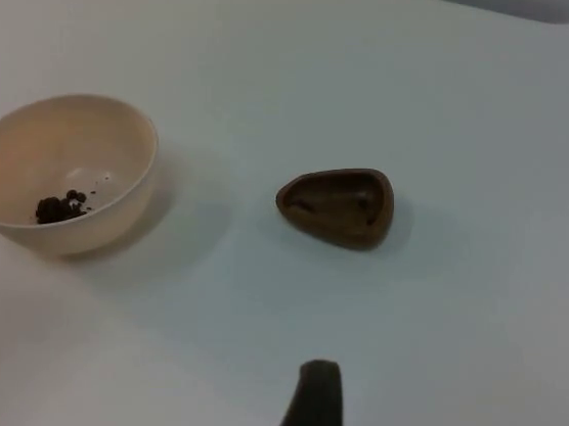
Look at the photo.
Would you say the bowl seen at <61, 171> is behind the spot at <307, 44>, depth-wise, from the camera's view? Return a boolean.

false

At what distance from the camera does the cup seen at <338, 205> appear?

around 20.5 in

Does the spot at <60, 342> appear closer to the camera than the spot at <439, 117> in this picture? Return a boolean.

true

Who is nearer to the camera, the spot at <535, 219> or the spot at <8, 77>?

the spot at <535, 219>

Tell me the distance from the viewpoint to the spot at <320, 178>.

around 20.3 in

